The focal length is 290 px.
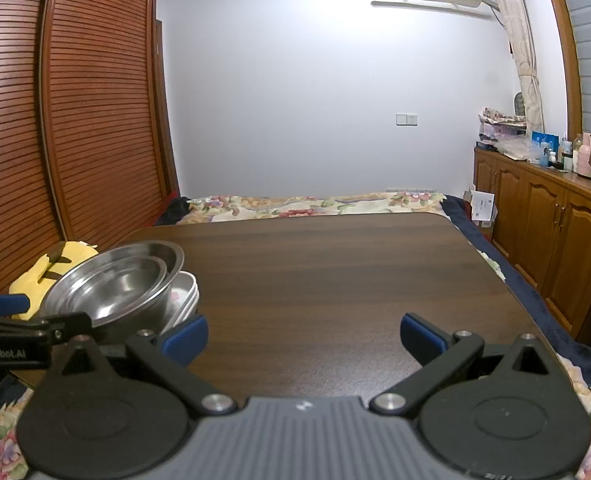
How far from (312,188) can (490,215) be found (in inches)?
54.17

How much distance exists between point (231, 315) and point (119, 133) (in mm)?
1166

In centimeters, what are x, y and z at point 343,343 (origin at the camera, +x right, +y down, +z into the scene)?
(4.2, 9.3, 25.2)

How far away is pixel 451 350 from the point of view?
0.07m

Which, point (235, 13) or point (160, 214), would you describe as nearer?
point (160, 214)

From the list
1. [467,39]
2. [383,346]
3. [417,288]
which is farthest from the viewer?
[467,39]

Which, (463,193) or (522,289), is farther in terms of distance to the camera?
(463,193)

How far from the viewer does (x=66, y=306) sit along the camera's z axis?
0.793 ft

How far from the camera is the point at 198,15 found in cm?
184.2

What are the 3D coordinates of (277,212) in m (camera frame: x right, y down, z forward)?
(-0.090, -0.139, 1.468)

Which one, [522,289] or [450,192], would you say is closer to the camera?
[522,289]

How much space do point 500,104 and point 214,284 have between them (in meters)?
2.51

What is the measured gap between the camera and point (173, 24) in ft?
6.20

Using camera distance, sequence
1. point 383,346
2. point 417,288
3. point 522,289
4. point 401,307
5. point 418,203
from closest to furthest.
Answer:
point 383,346, point 401,307, point 417,288, point 522,289, point 418,203

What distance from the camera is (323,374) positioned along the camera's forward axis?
0.22m

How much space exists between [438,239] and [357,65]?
6.459 ft

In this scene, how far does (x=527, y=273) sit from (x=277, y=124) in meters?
2.01

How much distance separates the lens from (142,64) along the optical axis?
3.706 ft

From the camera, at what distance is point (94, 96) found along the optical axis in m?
0.86

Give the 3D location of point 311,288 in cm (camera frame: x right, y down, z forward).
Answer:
(1.9, 5.7, 34.3)

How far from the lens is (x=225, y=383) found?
0.711 feet

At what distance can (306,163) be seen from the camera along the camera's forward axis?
2.24 m

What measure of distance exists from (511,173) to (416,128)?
32.72 inches
